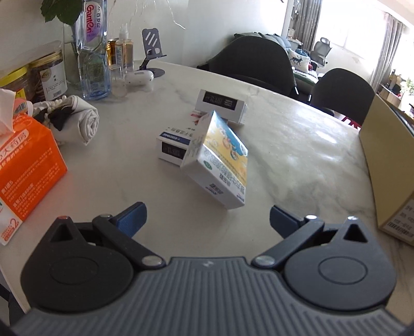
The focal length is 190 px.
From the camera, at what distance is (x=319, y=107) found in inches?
34.31

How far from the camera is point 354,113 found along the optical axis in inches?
31.76

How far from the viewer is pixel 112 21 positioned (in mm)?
394

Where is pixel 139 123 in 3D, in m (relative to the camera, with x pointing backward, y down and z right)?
(-0.282, -0.056, -0.107)

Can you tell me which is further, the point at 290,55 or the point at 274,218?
the point at 290,55

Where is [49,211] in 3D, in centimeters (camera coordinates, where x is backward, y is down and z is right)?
(-14.9, 5.5, -17.1)

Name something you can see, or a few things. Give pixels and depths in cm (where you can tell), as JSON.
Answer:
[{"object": "rolled cloth", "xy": [82, 121], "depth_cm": 19.8}, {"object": "cardboard box", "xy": [385, 166]}, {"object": "orange tissue box", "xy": [25, 166]}, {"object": "phone stand", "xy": [153, 52], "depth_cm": 41.0}]

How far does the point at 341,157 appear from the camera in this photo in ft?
0.941

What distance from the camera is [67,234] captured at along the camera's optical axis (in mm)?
73

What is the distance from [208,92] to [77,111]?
0.169m

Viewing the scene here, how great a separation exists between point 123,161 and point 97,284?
19.3 centimetres

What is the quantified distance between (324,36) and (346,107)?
3925 mm

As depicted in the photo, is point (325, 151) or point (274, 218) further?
point (325, 151)

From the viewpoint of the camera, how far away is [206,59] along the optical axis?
1.003 meters

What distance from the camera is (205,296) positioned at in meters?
0.045

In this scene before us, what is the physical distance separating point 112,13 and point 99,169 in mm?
487

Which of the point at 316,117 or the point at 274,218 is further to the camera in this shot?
the point at 316,117

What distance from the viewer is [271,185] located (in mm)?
221
